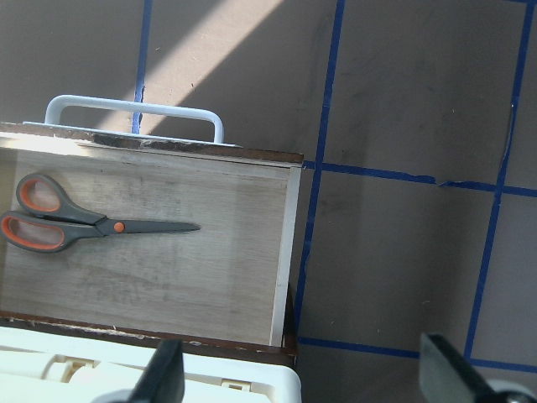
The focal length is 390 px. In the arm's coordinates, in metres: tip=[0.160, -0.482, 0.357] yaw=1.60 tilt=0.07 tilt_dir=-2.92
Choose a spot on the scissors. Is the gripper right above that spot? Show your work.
Scissors: at (60, 222)
Going straight down, the gripper lands at: (288, 255)
Error right in the image ≈ -0.224 m
Error up in the image ≈ 0.036 m
Image right, in the arm's axes = (cos(yaw), sin(yaw)) = (cos(1.60), sin(1.60)) = (-0.029, 1.000)
Image up, in the arm's axes = (-sin(yaw), cos(yaw)) = (-1.000, -0.029)
Move = error right × image right + error up × image up = -0.224 × (-0.029, 1.000) + 0.036 × (-1.000, -0.029) = (-0.030, -0.225) m
New position = tip + move = (0.160, -0.482) + (-0.030, -0.225) = (0.130, -0.707) m
Distance to move = √((-0.030)² + (-0.225)²) = 0.227 m
Lined up (within 0.02 m)? 0.227 ≥ 0.02, so no
